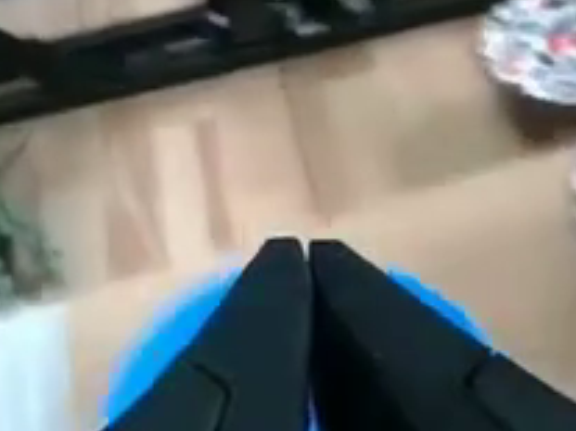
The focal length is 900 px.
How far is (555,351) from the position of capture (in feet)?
1.118

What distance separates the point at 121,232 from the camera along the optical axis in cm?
60.3

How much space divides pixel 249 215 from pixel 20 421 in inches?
10.84

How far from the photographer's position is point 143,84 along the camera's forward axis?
694 mm

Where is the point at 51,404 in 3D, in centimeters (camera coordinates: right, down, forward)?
(-9.2, 7.2, 35.1)

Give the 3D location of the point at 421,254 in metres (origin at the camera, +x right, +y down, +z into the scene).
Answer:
(0.055, 0.015, 0.382)

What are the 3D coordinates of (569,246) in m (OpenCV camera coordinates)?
(0.113, 0.012, 0.374)

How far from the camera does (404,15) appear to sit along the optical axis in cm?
69.2

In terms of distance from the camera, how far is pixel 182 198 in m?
0.617

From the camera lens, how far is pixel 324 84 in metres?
0.673

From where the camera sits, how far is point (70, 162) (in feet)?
2.150

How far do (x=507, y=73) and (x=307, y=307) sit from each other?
565 mm

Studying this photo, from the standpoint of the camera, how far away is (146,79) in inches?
27.26

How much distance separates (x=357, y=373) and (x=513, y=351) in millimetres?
276

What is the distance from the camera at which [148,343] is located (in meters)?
0.295

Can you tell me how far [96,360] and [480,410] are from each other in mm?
311
